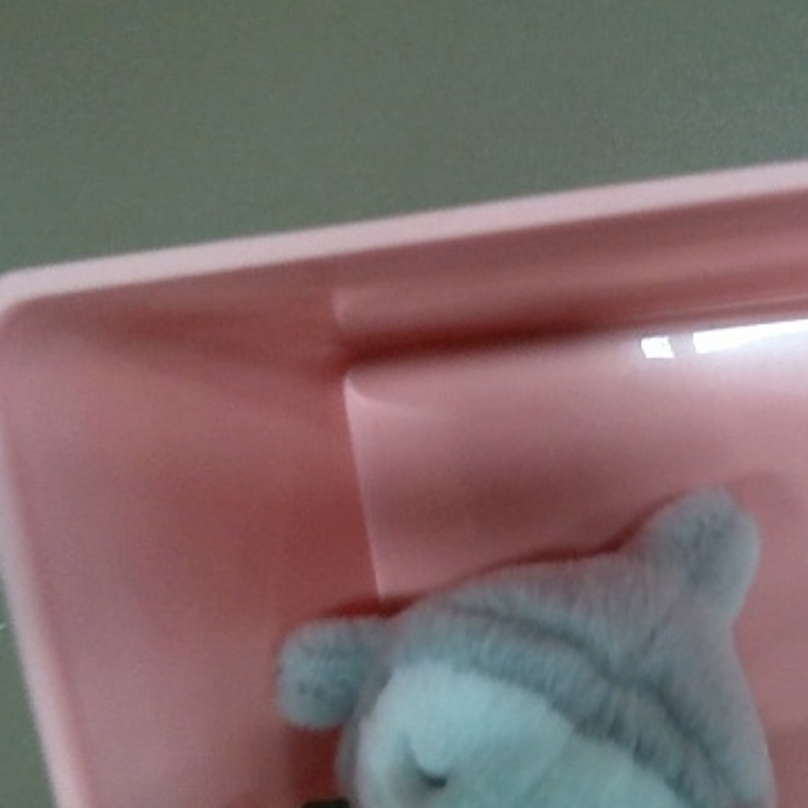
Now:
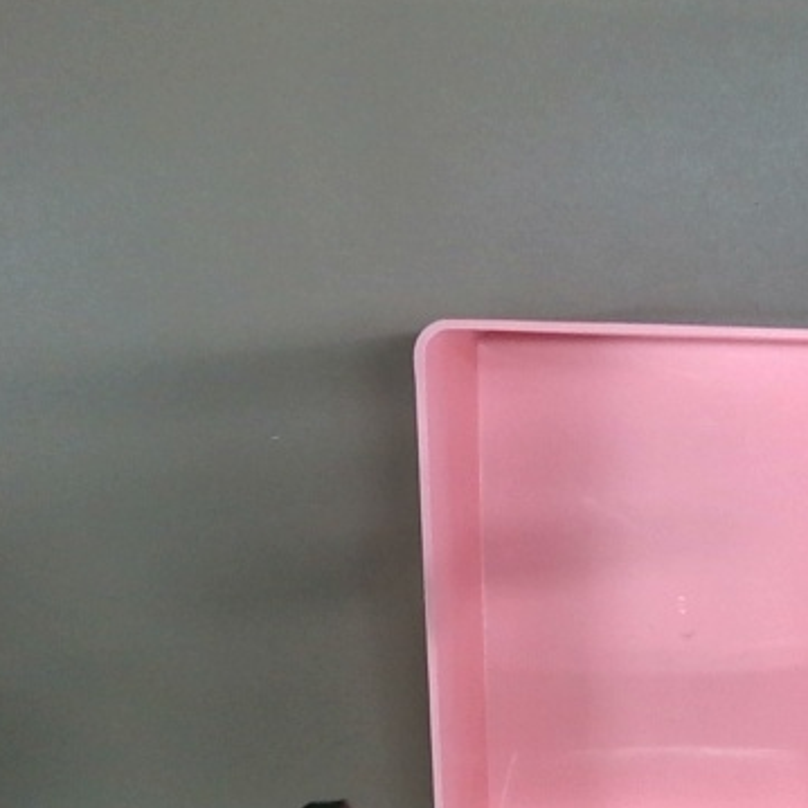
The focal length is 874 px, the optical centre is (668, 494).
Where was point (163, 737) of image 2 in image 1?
out of view
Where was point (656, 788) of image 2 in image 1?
out of view
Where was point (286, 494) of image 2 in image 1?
[24, 738]
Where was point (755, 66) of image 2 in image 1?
out of view
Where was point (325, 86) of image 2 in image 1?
out of view
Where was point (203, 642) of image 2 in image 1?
out of view
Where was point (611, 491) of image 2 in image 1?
hidden
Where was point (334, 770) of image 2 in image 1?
out of view
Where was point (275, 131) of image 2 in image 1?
out of view
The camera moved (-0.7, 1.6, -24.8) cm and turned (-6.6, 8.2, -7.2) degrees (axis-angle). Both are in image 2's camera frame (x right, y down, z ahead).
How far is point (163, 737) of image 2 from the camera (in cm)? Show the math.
Match in image 1: out of view, so can't triangulate
Depth ≈ 48.4 cm
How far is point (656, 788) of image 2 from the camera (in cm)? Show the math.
Match in image 1: out of view, so can't triangulate
Depth ≈ 51.8 cm
